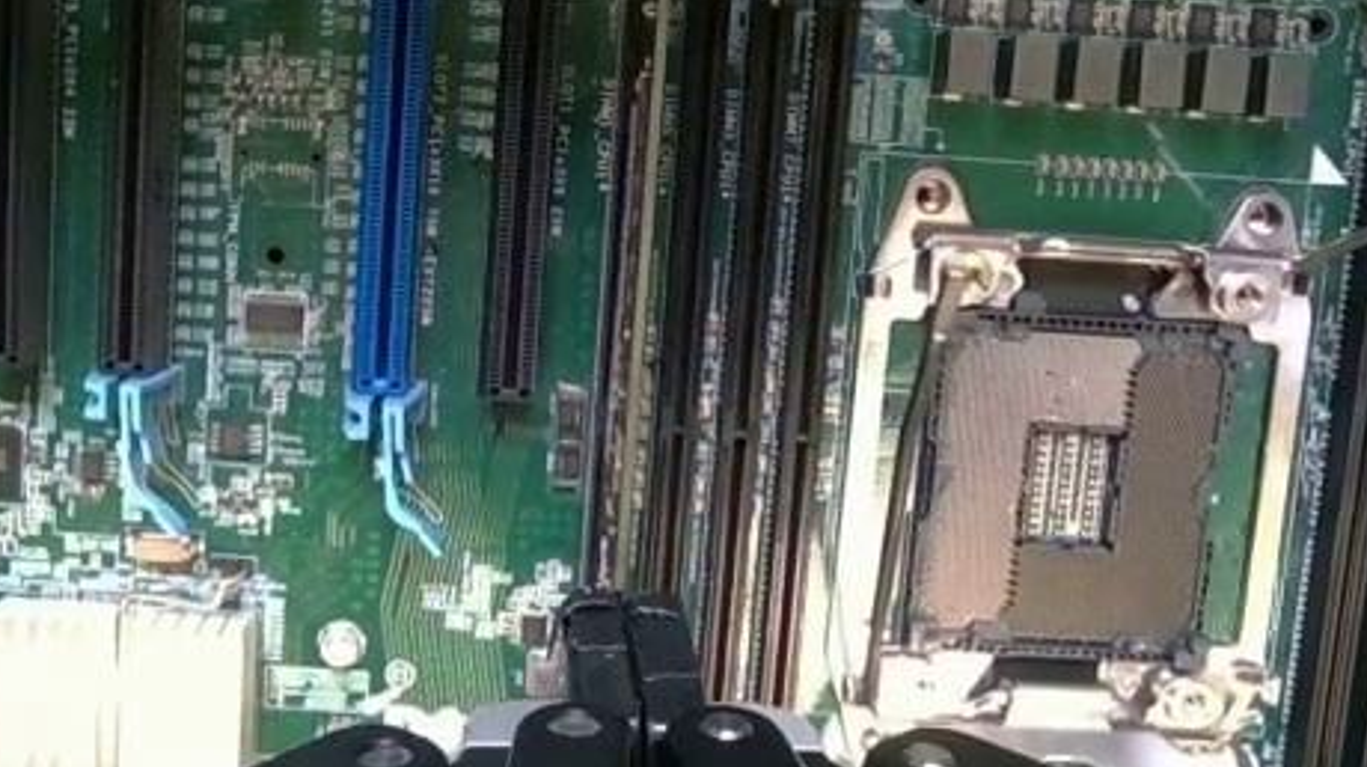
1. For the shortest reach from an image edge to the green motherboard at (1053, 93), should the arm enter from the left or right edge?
right
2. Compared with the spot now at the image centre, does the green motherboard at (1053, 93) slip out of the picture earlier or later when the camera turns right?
later
